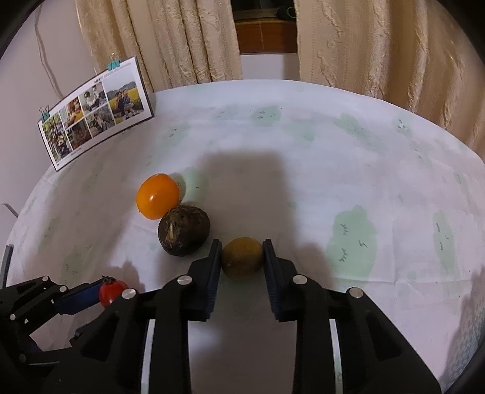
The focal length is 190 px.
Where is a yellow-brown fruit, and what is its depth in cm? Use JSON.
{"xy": [242, 257], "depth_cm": 10.5}
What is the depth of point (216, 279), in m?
0.092
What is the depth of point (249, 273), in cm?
10.7
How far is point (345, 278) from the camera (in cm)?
10.7
